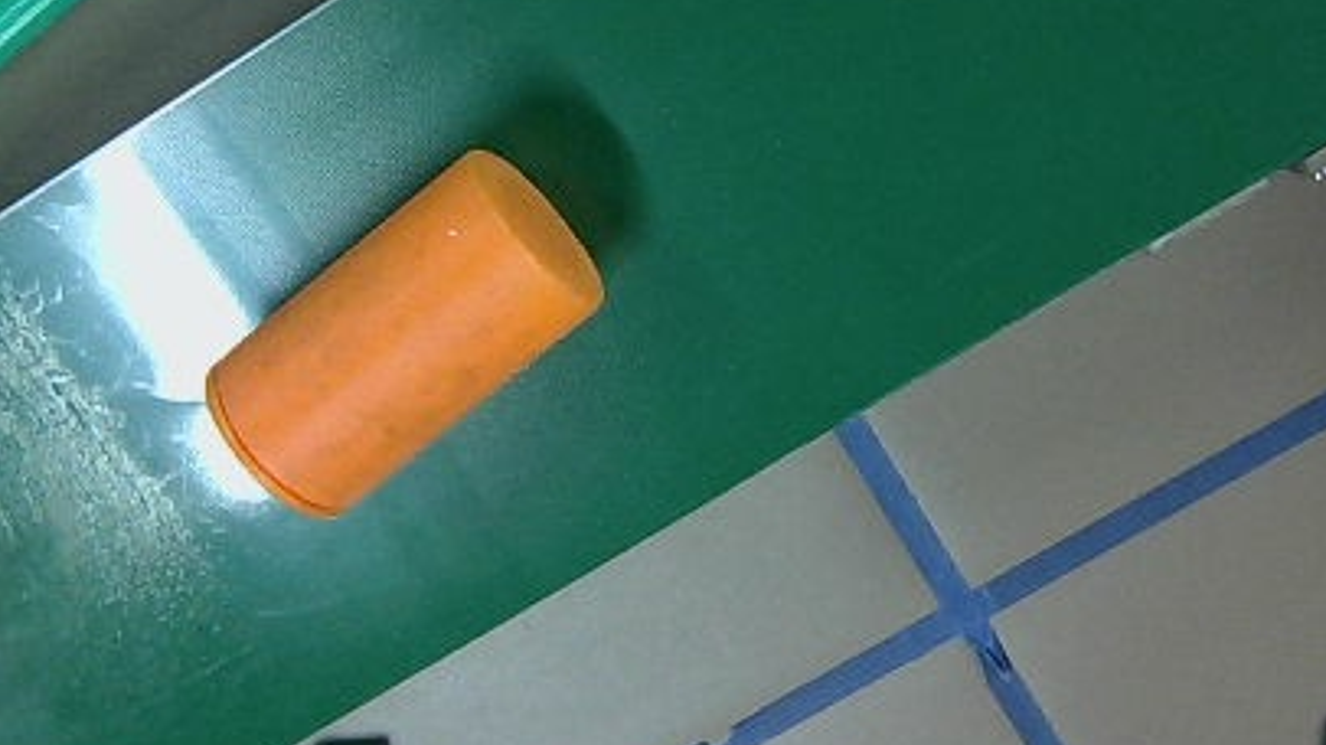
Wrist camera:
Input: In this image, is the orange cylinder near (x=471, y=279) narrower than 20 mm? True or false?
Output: False.
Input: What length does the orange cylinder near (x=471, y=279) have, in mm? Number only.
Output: 91
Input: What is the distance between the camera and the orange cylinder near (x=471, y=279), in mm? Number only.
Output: 338
